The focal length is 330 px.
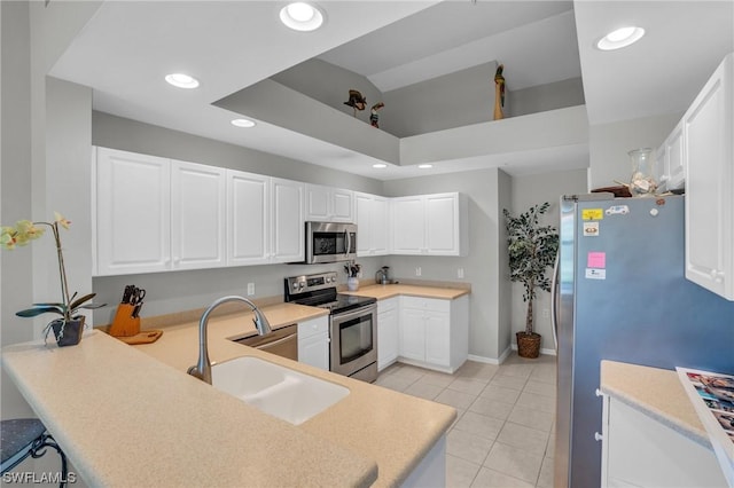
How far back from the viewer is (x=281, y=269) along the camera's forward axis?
3.46 meters

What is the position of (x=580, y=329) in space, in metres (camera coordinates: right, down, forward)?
(1.21, 0.48, 1.88)

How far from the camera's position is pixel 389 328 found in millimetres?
3996

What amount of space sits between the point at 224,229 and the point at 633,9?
2.70m

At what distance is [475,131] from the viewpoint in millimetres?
3596

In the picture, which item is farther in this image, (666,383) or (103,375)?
(666,383)

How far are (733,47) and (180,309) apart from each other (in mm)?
3727

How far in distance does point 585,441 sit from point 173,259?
279 centimetres

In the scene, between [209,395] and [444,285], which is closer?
[209,395]

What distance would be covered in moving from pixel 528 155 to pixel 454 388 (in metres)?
2.60

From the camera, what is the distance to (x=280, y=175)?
3.47 meters

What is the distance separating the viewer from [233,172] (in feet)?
8.84

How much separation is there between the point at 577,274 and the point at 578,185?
9.60 ft

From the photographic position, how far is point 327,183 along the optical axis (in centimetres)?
404

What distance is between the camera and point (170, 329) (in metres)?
2.48

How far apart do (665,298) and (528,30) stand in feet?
10.2

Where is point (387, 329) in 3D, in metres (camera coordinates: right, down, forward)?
(0.24, 1.02, 3.96)

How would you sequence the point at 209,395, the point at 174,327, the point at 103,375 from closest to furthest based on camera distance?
the point at 209,395, the point at 103,375, the point at 174,327

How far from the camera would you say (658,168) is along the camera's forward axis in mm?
2326

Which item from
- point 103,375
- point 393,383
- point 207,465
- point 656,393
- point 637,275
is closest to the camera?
point 207,465

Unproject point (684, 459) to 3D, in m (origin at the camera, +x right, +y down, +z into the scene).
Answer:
(1.32, 0.90, 1.38)

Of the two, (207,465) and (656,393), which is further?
(656,393)

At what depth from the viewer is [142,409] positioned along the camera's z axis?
0.92 metres
